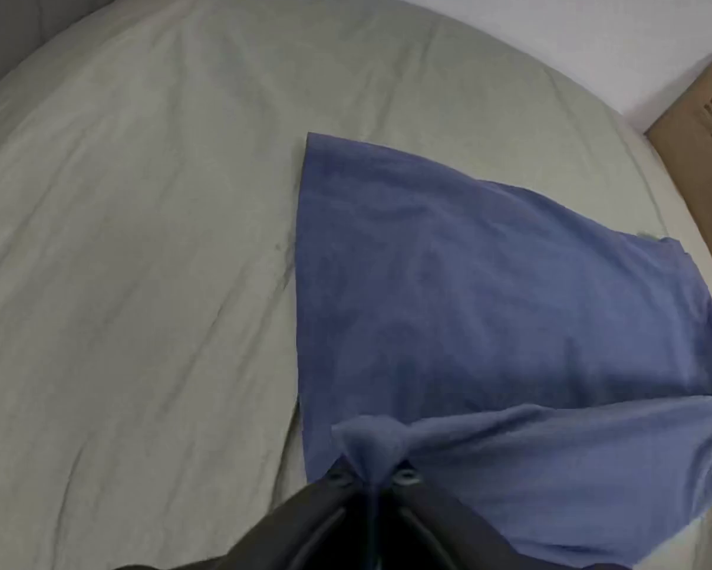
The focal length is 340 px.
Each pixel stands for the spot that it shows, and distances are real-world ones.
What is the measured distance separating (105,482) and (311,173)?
9.08 inches

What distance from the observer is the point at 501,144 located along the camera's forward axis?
33.6 centimetres

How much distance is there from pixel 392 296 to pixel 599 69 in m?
0.991

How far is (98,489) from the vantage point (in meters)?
0.111

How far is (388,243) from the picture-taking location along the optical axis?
21.9cm

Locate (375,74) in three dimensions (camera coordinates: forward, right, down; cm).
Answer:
(34.2, 2.0, -24.4)

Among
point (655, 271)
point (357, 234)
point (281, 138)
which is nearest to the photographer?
point (357, 234)

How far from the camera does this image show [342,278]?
19.9cm

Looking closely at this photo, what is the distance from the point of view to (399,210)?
0.236 meters

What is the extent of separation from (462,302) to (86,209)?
0.865ft

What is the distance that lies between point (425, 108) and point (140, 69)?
1.029 feet

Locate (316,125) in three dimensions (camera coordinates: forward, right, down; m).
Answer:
(0.267, -0.034, -0.136)

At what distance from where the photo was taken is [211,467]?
5.28 inches

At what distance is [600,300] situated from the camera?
0.801ft

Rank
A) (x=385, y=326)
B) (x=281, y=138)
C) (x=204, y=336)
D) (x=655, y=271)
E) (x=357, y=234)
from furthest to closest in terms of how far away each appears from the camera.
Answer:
(x=655, y=271), (x=281, y=138), (x=357, y=234), (x=385, y=326), (x=204, y=336)

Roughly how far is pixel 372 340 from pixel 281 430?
0.069 meters

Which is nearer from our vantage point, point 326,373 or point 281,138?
point 326,373

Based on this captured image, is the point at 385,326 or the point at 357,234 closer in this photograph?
the point at 385,326

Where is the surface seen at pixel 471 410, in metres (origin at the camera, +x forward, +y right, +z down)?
(0.174, 0.066, 0.071)

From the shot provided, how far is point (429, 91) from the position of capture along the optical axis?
0.352 metres

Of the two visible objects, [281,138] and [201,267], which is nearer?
[201,267]

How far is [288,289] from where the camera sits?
0.621ft

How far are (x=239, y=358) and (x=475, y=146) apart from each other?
0.300 meters
